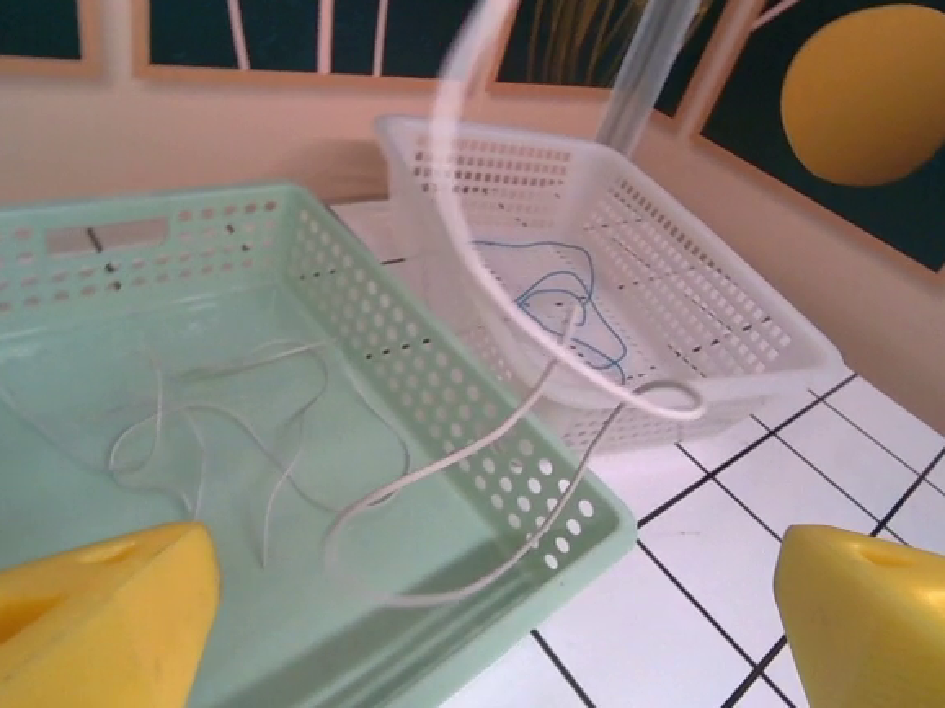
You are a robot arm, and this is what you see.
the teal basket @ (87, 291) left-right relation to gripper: left
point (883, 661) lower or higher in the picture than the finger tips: lower
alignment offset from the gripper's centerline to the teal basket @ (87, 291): left: 9.9 in, then down: 3.5 in
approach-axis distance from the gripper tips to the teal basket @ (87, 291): 11.5 in
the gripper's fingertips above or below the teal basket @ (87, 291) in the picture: below
